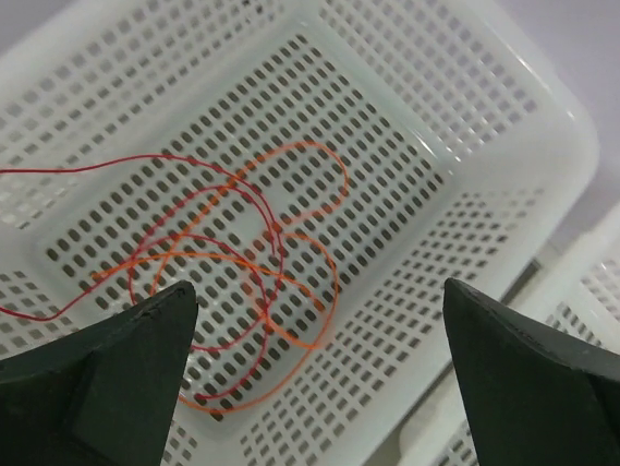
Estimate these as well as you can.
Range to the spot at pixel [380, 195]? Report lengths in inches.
about 13.2 inches
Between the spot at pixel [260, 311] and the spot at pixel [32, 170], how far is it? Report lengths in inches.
about 6.7 inches
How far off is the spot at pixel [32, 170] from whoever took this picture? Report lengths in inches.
about 10.1 inches
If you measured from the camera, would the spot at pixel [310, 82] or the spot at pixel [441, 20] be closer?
the spot at pixel [441, 20]
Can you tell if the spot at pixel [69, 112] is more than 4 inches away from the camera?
yes
